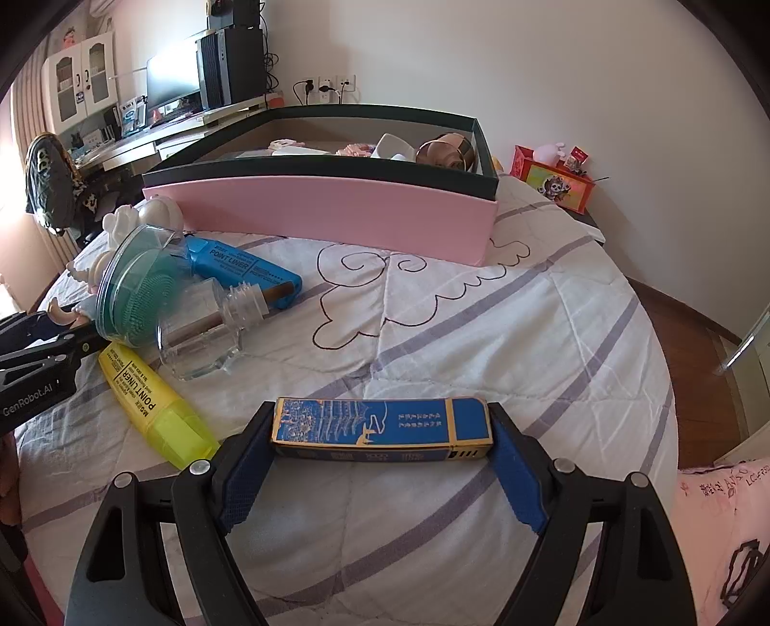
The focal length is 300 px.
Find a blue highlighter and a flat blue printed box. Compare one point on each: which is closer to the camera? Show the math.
Blue highlighter: pixel (240, 269), depth ≈ 15.3 cm
Flat blue printed box: pixel (379, 428), depth ≈ 9.7 cm
Comparison: 9.7 < 15.3
Closer: flat blue printed box
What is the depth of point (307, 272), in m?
0.167
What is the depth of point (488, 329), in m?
0.141
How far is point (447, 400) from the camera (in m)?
0.105
